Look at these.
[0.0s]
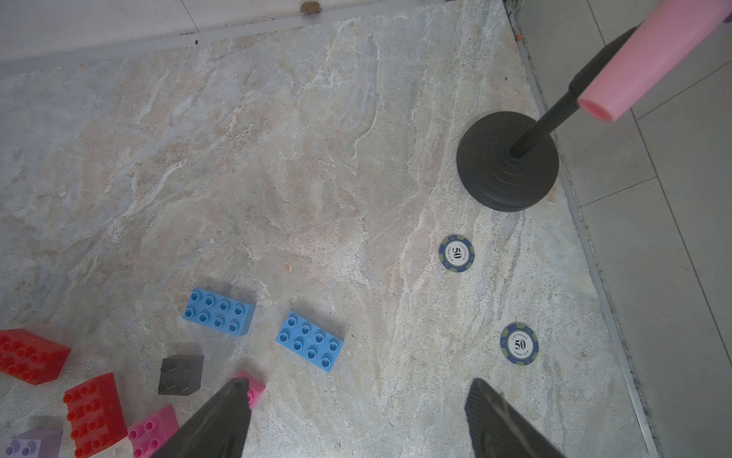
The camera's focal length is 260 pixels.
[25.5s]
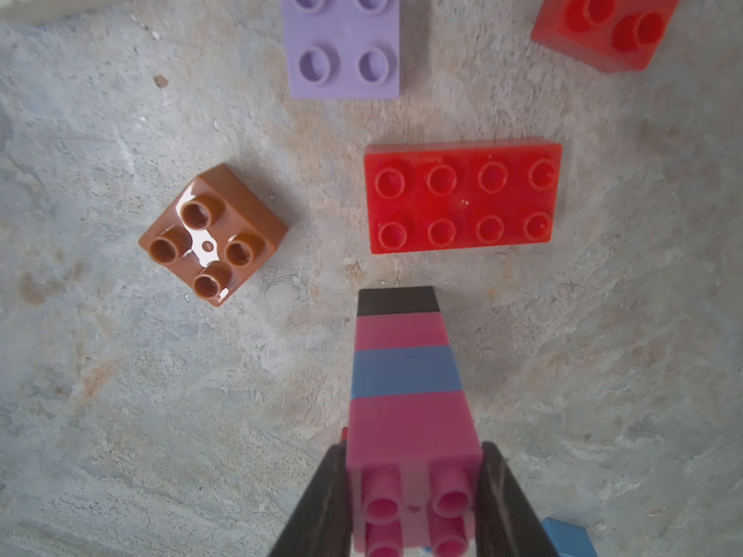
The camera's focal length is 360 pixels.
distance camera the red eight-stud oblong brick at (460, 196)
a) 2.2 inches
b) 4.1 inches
b)
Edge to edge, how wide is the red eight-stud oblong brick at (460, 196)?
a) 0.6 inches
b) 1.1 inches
b)
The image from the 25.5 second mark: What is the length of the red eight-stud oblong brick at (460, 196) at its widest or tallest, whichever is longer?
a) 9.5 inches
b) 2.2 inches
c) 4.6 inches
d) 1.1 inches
b)
